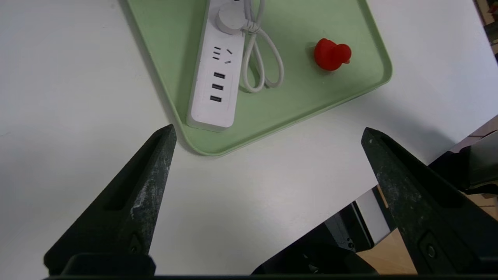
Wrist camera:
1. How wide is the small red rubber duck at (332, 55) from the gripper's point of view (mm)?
53 mm
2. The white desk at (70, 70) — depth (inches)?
10.0 in
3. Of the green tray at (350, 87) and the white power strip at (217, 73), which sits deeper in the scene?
the green tray
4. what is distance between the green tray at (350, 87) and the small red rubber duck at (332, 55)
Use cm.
6.9 cm
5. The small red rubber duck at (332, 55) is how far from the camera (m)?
0.359 m
